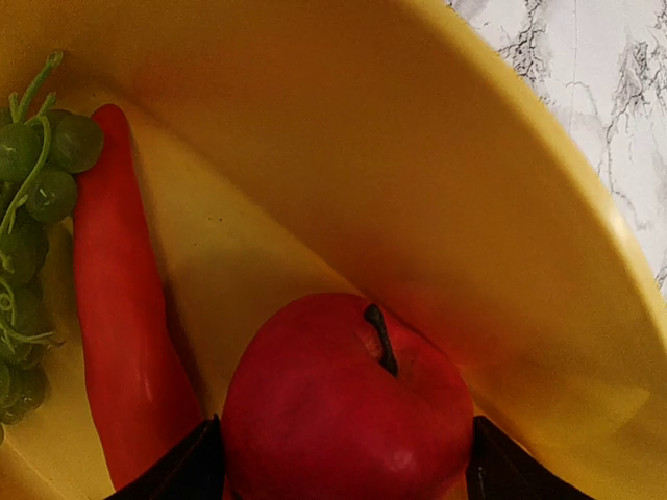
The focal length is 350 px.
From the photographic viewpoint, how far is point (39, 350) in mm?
109

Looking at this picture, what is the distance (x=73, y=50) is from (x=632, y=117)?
0.975 ft

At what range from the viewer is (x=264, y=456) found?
0.066m

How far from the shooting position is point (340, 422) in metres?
0.064

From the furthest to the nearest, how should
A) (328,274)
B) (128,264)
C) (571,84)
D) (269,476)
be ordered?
(571,84), (328,274), (128,264), (269,476)

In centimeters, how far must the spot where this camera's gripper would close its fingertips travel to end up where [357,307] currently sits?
3.9

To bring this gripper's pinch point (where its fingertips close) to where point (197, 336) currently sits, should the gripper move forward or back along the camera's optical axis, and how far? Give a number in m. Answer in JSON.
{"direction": "forward", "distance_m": 0.030}

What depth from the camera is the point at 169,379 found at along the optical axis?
99 millimetres

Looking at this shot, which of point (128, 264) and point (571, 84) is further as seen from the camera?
point (571, 84)

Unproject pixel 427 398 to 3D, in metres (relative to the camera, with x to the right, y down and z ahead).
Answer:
(0.021, 0.034, 0.079)

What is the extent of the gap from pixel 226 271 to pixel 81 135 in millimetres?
69

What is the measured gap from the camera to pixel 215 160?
11.1 cm

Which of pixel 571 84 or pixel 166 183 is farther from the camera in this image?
pixel 571 84

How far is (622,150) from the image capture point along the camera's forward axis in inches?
6.42

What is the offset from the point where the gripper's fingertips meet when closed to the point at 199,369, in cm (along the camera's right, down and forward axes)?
(-5.5, -1.0, 3.1)

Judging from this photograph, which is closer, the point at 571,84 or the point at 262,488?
the point at 262,488

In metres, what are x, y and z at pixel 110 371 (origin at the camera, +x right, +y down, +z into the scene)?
(-0.071, 0.035, 0.089)

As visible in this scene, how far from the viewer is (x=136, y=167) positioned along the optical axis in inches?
4.52

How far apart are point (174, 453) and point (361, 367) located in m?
0.052

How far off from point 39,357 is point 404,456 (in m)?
0.153

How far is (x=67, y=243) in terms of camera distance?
0.359 feet

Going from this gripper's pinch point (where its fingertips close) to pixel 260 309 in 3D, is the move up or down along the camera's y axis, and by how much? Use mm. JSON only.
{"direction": "up", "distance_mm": 34}

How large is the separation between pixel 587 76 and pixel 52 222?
0.269 meters

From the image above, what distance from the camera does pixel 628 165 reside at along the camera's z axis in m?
0.164

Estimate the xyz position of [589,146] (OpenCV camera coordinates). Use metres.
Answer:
(0.140, -0.062, 0.157)

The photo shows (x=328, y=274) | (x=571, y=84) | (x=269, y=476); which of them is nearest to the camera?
(x=269, y=476)
